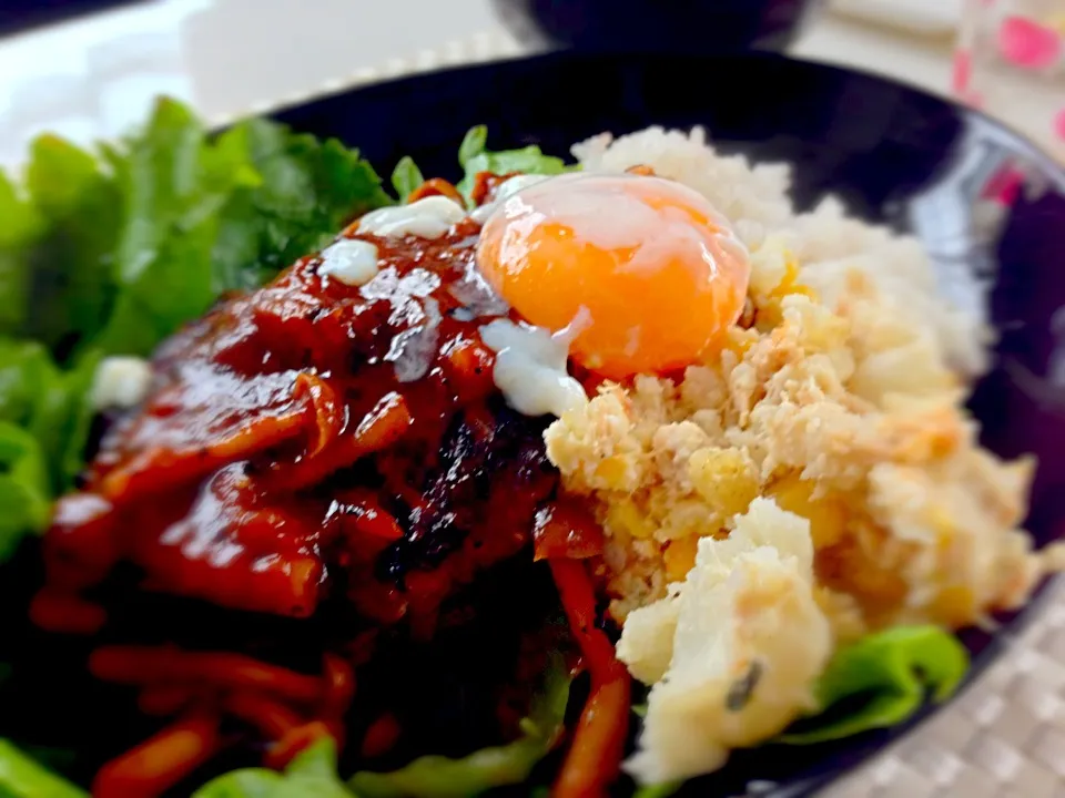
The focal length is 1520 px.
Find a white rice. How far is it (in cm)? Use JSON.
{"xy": [802, 231], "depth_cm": 25.0}
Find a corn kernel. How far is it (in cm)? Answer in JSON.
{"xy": [812, 510], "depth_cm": 19.2}
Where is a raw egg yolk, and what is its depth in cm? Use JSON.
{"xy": [619, 269], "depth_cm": 23.1}
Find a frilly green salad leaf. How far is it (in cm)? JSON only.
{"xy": [882, 682], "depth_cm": 17.9}
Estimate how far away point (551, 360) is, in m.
0.226
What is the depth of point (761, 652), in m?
0.180
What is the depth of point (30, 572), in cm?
21.8
